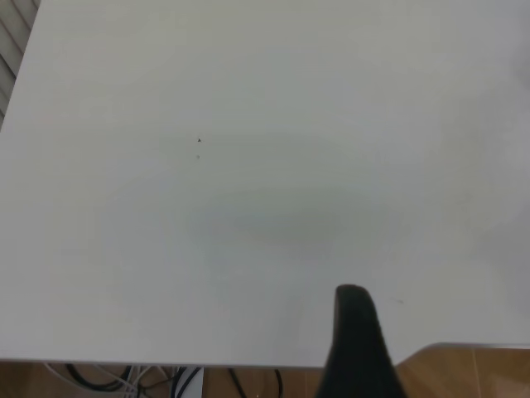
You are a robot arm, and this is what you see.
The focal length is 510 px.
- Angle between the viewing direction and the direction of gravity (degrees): 25°
